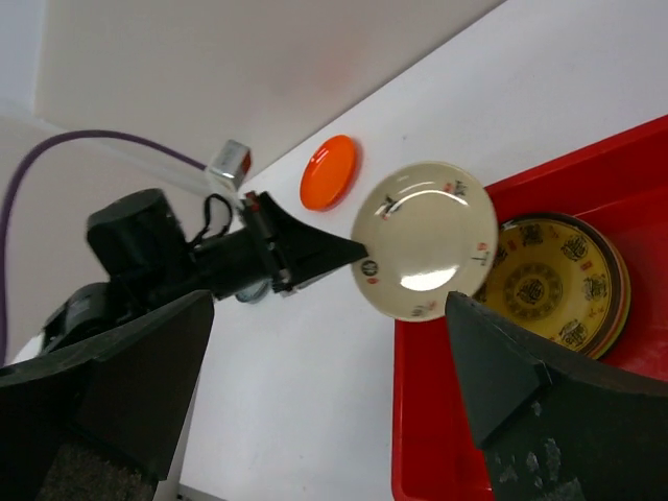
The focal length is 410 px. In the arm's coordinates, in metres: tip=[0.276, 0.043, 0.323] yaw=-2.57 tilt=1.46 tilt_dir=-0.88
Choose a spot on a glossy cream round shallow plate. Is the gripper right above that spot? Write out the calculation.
Glossy cream round shallow plate: at (425, 240)
Going straight down, the gripper lands at: (617, 403)
Gap right in the picture ~ -0.080 m
Gap up in the picture ~ 0.138 m
Picture right, in the arm's axes = (cos(yaw), sin(yaw)) = (cos(-2.57), sin(-2.57)) = (-0.841, -0.541)
Picture up, in the arm's axes = (-sin(yaw), cos(yaw)) = (0.541, -0.841)
Move = gap right * picture right + gap up * picture up = -0.080 * (-0.841, -0.541) + 0.138 * (0.541, -0.841) = (0.142, -0.073) m
Goal = tip + move = (0.276, 0.043) + (0.142, -0.073) = (0.418, -0.030) m
Distance to move = sqrt(0.142**2 + (-0.073)**2) = 0.160 m
Lined up (within 0.02 m)? 0.160 >= 0.02, so no
